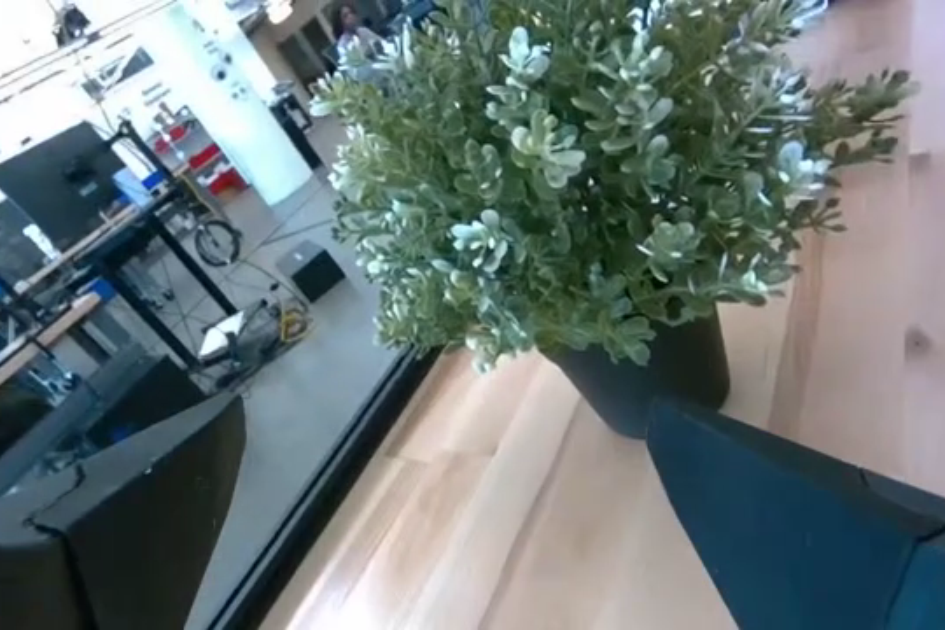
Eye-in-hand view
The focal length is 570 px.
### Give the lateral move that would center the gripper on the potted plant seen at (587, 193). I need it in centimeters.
Relative to the jaws, the side-to-side position of the potted plant seen at (587, 193) is 5 cm to the right.

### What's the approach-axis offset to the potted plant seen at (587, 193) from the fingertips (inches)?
Looking down the gripper's axis, the fingertips are behind the potted plant seen at (587, 193) by 4 in.

